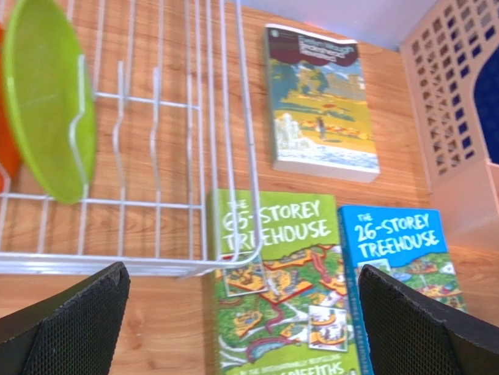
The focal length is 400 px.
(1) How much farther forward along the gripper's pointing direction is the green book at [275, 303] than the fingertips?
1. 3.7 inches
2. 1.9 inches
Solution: 1
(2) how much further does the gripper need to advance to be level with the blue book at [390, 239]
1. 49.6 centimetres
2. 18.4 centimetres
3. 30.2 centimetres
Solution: 2
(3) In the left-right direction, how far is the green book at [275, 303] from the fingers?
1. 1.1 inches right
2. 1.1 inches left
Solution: 1
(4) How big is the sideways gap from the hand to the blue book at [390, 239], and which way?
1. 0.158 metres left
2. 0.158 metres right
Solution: 2
